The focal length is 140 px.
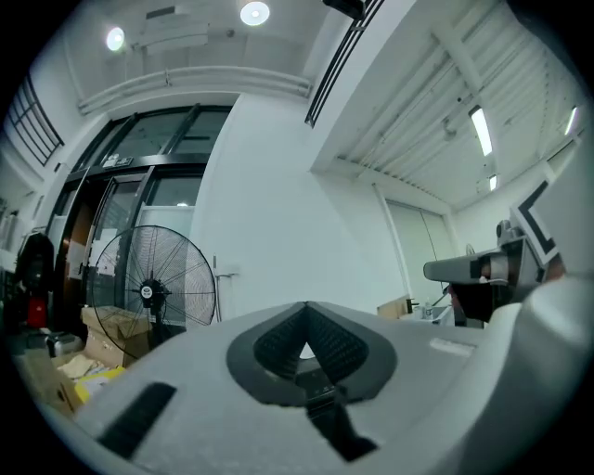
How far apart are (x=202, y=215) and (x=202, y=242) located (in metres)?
0.23

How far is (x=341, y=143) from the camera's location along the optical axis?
1.25m

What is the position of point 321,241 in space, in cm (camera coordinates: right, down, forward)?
(19.4, 5.9, 128.4)

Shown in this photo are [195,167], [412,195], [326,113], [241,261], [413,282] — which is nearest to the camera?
[241,261]

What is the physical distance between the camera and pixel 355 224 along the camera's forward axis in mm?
1509

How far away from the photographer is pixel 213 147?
1262 mm

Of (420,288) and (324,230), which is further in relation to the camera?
(420,288)

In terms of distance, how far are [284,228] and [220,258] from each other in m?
0.57

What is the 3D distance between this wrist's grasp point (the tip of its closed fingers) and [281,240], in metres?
1.06

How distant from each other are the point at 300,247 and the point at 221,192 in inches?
33.87

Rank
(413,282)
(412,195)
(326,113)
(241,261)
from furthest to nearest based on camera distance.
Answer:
(412,195)
(413,282)
(326,113)
(241,261)

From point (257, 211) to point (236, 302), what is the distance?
2.455 feet

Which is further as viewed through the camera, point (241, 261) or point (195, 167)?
point (195, 167)

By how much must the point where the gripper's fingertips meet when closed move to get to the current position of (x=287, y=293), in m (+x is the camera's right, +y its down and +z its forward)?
(-0.111, 0.397, 0.918)

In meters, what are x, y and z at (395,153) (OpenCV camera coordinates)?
(1.350, -1.164, 1.594)

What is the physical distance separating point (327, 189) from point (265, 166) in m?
0.72

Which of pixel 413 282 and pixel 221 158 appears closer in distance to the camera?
pixel 221 158

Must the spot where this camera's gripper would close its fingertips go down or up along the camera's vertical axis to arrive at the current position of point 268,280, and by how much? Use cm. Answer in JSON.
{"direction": "down", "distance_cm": 29.1}

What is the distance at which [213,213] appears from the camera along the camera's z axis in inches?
41.03

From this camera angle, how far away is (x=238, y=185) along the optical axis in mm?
1204

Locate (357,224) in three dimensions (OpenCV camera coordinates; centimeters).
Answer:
(64.8, -11.8, 152.1)

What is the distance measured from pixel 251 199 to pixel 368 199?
4.815ft

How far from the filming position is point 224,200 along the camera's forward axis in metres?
1.11

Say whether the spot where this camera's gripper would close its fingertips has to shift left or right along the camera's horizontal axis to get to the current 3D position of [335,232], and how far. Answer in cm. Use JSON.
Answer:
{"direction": "right", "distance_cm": 34.1}

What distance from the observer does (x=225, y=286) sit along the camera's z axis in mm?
902

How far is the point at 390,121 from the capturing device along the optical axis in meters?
1.17

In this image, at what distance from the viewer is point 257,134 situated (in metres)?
1.52
